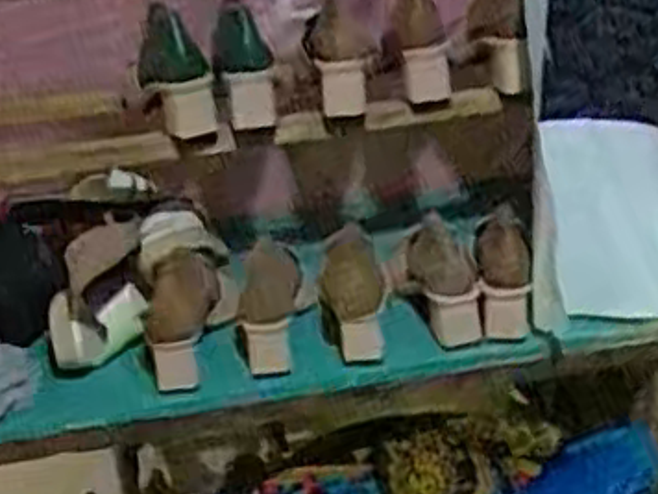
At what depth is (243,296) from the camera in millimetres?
1267

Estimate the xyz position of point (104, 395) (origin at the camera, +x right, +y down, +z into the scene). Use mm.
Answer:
(-242, 160, 1177)

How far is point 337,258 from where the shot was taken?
1.249m

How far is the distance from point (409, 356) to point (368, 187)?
0.279 meters

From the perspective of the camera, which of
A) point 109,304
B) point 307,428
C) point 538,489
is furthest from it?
point 307,428

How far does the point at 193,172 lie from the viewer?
1.271 m

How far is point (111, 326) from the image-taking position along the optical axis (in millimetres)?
1209

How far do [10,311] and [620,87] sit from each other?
81.2 cm

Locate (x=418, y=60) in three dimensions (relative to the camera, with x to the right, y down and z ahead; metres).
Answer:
(0.096, -0.200, 1.171)

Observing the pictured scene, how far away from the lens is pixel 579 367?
1238 millimetres

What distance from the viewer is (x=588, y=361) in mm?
1235

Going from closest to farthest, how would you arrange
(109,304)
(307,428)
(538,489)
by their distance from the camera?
(538,489) → (109,304) → (307,428)

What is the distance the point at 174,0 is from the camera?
1245 mm

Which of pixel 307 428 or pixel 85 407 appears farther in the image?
pixel 307 428

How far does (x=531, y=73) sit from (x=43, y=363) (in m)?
0.615

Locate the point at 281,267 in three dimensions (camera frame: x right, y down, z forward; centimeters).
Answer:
(-5.4, 2.3, 125.3)

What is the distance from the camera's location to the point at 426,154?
1.303m

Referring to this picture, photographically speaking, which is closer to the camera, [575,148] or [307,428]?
[575,148]

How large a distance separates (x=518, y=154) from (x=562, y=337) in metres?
0.260

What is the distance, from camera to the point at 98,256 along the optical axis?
4.081 ft

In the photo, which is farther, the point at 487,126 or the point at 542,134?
the point at 487,126

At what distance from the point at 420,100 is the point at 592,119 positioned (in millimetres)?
182

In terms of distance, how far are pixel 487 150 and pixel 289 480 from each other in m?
0.458
